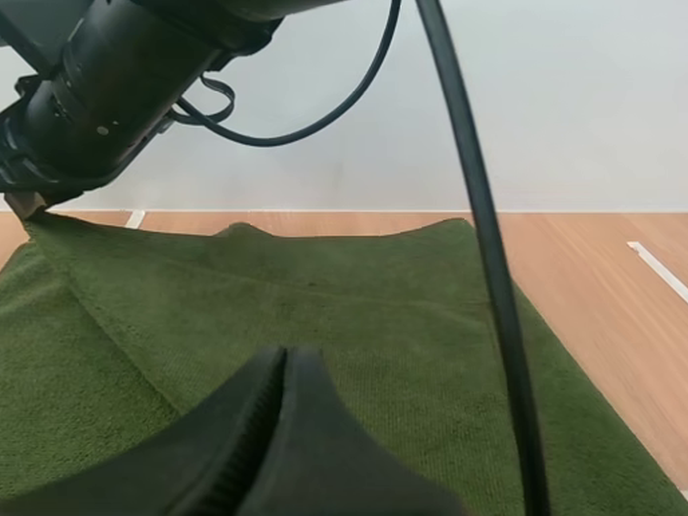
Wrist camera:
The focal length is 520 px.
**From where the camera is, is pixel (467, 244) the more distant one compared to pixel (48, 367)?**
yep

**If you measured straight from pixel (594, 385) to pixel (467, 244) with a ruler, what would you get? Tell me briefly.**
Somewhere around 16.2 cm.

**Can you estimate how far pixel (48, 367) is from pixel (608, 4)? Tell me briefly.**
Just about 48.2 cm.

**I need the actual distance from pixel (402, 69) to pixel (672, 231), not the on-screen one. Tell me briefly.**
Around 29.7 cm, point to point.

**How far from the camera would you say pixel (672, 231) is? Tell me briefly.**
Somewhere near 48.3 cm.

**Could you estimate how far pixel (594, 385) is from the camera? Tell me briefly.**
Maybe 31.4 cm.

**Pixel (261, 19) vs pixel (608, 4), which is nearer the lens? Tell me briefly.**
pixel (261, 19)

